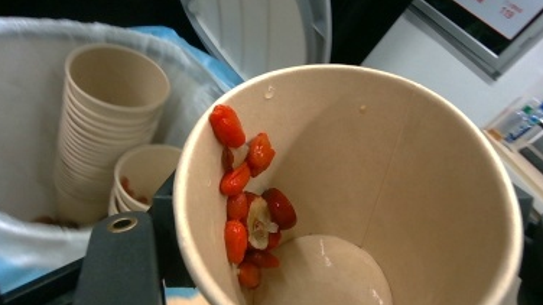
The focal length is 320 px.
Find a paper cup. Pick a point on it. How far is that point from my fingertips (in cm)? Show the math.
Where the fingertips would meet: at (321, 158), depth: about 11.2 cm
Paper cup: at (387, 172), depth: about 12.0 cm
Ahead = object depth - fingertip depth = 12.0 - 11.2 = 0.8 cm
Right of the fingertips: about 2.6 cm
Down from the fingertips: about 0.6 cm
Distance = sqrt(ahead^2 + right^2 + down^2) = sqrt(0.8^2 + 2.6^2 + 0.6^2) = 2.8 cm
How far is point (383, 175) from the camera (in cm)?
12.3
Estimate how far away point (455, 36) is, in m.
1.34
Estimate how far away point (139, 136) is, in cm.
27.0
